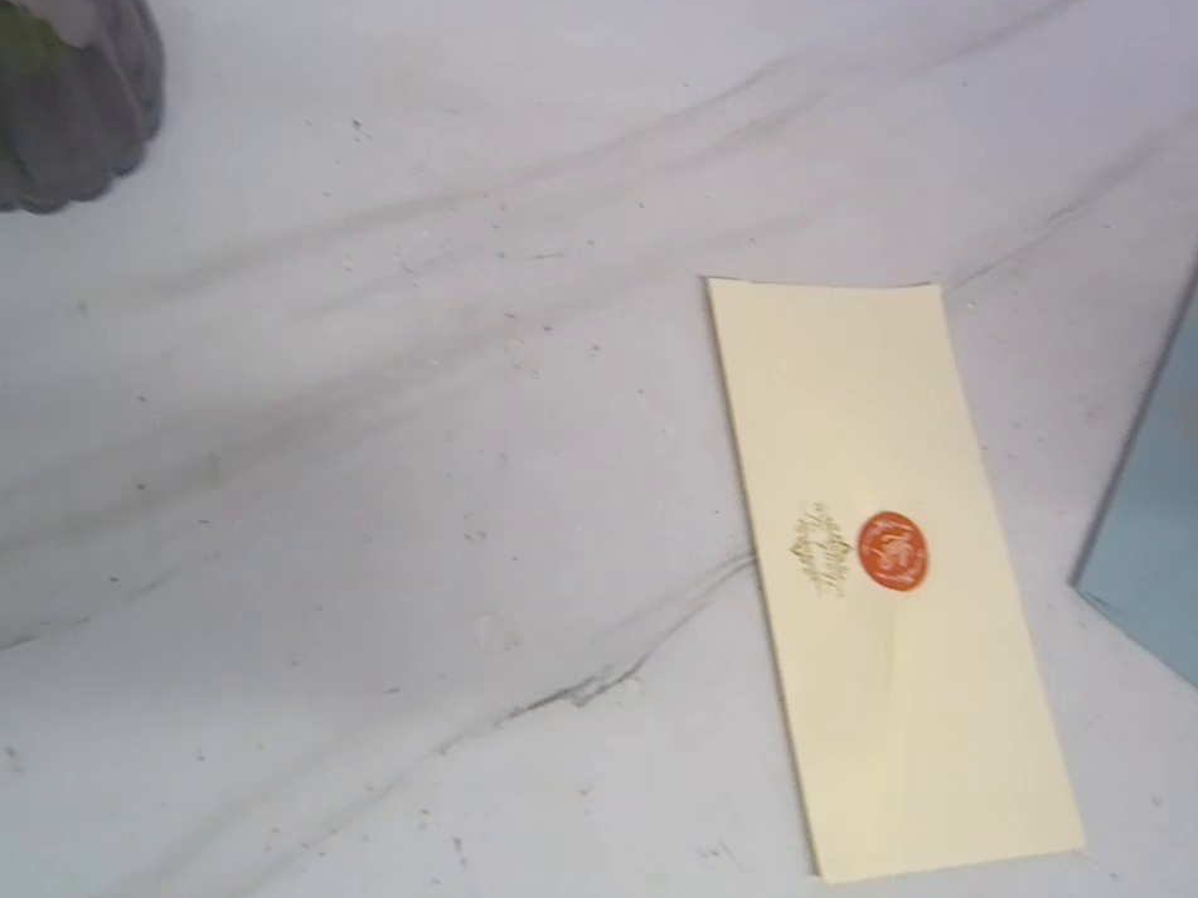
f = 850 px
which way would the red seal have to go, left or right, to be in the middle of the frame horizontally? left
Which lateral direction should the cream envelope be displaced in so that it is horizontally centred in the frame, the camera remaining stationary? left
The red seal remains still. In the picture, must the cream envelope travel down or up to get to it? up
